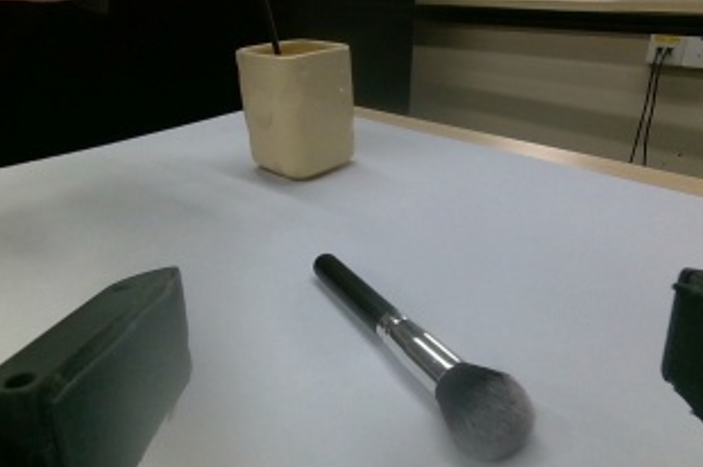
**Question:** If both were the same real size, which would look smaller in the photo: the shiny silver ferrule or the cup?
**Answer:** the cup

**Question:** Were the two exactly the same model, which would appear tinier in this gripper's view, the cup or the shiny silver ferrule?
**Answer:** the cup

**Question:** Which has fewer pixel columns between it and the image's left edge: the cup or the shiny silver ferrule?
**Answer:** the cup

